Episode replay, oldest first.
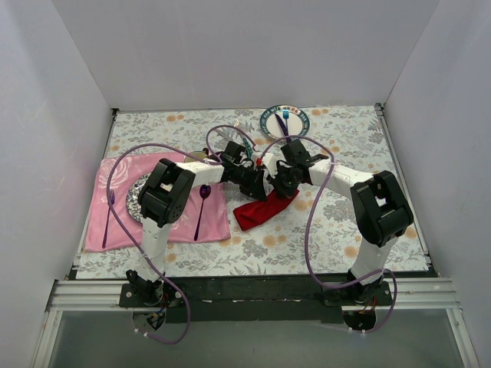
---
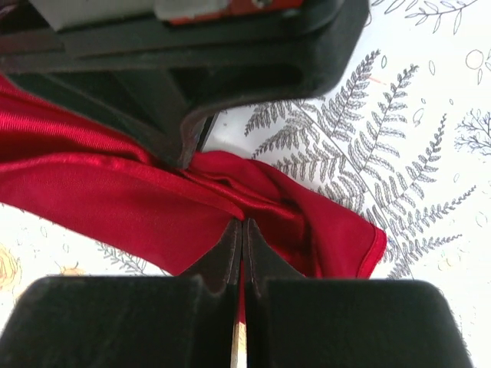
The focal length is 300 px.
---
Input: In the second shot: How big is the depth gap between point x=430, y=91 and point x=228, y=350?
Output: 7.9 centimeters
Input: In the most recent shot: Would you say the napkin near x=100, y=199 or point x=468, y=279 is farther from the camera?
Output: Point x=468, y=279
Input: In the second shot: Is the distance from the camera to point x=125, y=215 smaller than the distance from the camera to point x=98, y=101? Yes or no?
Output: No
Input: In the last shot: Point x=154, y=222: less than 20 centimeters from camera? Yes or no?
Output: Yes
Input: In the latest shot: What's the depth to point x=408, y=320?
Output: 3.1 centimeters
